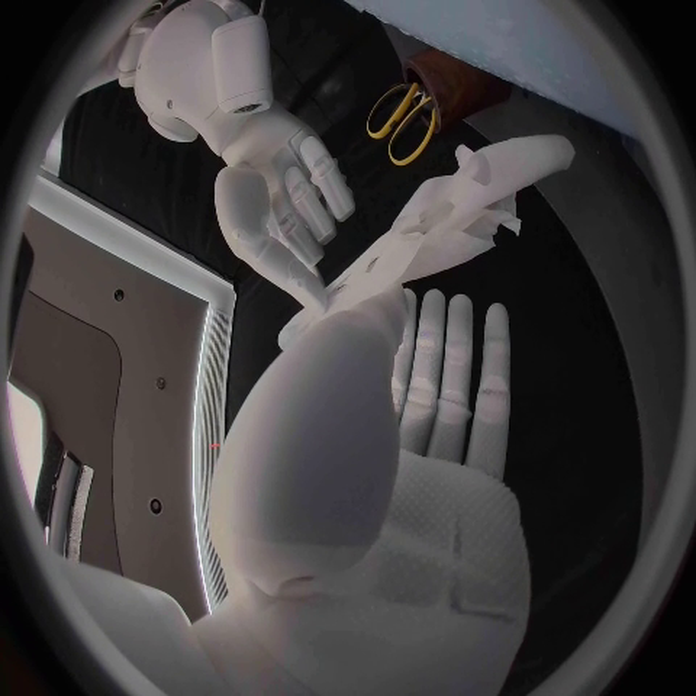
Does the spot at pixel (222, 293) appear deeper in the image than the spot at pixel (192, 460)? (Y/N) Y
Depth-wise, which is further back, the spot at pixel (210, 276) or the spot at pixel (189, 322)? the spot at pixel (210, 276)
Which is nearer in depth, the spot at pixel (199, 525) or the spot at pixel (403, 132)? the spot at pixel (403, 132)
the camera and the spot at pixel (221, 382) more than 70cm apart? (Y/N) Y
Estimate, in the real 3D scene, the distance from the spot at pixel (199, 525) to the spot at pixel (192, 460). 33.3cm
